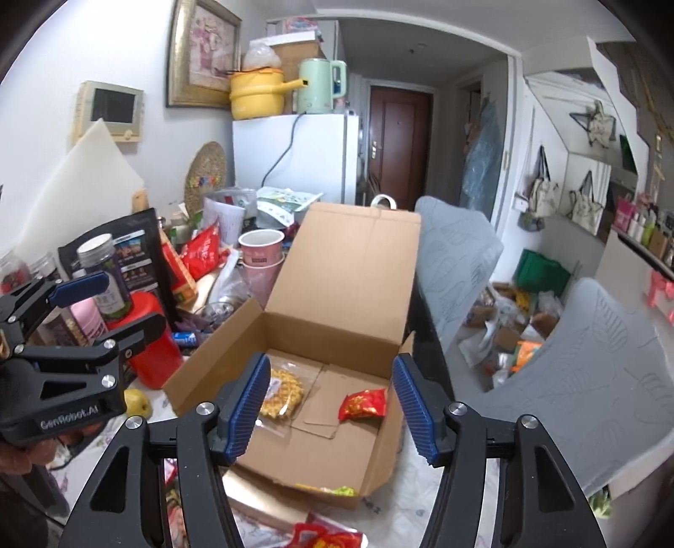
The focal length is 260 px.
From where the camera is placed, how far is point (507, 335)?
124.2 centimetres

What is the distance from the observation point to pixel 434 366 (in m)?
0.445

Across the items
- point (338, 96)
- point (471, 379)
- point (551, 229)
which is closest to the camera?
point (338, 96)

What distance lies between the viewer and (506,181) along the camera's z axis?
1.404 m

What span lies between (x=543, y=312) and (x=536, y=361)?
4.362ft

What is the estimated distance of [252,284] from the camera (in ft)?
1.503

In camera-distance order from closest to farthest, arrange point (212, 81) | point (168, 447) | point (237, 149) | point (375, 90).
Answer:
point (168, 447) < point (212, 81) < point (237, 149) < point (375, 90)

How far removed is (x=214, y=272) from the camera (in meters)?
0.514

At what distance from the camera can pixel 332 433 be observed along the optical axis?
325 mm

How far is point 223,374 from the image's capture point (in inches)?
13.32

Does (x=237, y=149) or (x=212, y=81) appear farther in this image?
(x=237, y=149)

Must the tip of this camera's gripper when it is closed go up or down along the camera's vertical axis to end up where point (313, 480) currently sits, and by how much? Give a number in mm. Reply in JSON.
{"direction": "down", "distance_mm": 209}

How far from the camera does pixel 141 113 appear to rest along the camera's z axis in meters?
0.426

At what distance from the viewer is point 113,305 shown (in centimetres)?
27.0

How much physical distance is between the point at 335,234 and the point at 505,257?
1.842 m

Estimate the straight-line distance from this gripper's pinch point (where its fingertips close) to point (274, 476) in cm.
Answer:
25.8

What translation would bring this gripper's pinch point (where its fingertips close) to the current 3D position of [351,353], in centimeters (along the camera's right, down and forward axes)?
(3.1, 6.8, 28.0)

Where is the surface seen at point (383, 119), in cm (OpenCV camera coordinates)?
(73.6, -239.9, 308.6)

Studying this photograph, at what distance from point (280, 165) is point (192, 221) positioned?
18.40 inches

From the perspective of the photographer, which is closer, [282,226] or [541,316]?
[282,226]

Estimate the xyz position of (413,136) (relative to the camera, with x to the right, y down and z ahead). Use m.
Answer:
(1.173, -2.173, 3.147)

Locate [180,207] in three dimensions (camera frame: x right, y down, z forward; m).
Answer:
(-0.449, -0.239, 0.652)

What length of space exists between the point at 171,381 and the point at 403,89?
4027mm

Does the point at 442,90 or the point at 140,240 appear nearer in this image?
the point at 140,240

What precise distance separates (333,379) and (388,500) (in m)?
0.216

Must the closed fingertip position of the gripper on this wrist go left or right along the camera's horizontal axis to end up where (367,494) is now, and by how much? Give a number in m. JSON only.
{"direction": "right", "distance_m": 0.032}

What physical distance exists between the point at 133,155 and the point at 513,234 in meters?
2.204
